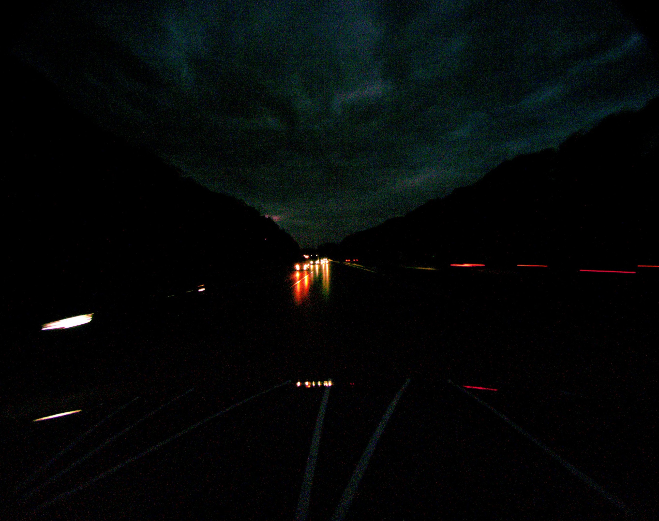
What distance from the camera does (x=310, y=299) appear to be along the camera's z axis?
985 centimetres

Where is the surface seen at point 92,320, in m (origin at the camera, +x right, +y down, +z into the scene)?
(-3.97, 0.96, 3.86)

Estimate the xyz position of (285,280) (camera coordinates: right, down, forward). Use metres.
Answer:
(-3.86, 1.49, 19.83)

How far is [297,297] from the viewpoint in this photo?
10560 millimetres

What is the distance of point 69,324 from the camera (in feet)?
12.2

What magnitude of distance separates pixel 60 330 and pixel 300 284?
43.0ft

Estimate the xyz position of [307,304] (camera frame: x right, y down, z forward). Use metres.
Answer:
(-0.88, 1.57, 8.70)

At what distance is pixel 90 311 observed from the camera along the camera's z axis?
4082 millimetres

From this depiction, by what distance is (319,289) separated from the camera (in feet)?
42.6

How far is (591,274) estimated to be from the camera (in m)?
14.6

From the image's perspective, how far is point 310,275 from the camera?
2439 cm

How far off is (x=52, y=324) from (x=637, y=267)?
23470mm

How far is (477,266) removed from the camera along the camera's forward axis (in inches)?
782

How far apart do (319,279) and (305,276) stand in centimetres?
425

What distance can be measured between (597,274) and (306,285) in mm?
18079

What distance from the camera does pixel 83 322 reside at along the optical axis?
3781 mm

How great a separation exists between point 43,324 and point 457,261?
48.4 m
